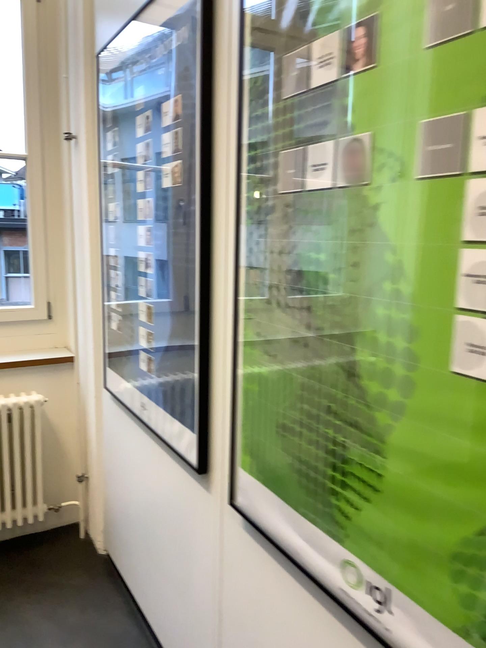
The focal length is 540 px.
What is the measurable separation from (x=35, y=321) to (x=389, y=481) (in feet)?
7.45

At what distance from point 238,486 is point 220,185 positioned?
2.36 ft

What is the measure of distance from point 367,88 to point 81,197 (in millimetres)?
1537

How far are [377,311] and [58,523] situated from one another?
7.88 feet

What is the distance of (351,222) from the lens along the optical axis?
2.83 feet

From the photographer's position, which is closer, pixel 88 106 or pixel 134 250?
pixel 134 250

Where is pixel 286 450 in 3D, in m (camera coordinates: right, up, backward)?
(0.09, -0.26, -1.06)

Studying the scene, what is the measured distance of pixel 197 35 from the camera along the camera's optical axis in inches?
52.3

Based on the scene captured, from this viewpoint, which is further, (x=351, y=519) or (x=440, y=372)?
(x=351, y=519)

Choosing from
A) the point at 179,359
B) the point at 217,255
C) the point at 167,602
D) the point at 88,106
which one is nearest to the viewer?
the point at 217,255

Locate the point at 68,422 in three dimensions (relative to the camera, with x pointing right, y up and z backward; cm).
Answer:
(-85, -52, -265)

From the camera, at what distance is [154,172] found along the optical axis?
1600mm

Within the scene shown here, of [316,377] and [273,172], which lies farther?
[273,172]

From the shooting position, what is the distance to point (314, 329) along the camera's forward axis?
962 mm

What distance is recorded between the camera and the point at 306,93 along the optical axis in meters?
0.94

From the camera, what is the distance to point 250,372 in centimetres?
116

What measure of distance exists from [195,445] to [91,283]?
94 centimetres

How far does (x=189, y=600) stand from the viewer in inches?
64.3

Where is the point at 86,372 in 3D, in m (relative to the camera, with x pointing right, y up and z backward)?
(-0.68, -0.24, -2.35)

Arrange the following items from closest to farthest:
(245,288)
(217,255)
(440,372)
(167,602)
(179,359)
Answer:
(440,372)
(245,288)
(217,255)
(179,359)
(167,602)

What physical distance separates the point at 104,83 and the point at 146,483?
1.43m

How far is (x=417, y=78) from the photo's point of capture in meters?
0.73

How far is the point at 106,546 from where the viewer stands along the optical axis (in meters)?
2.47
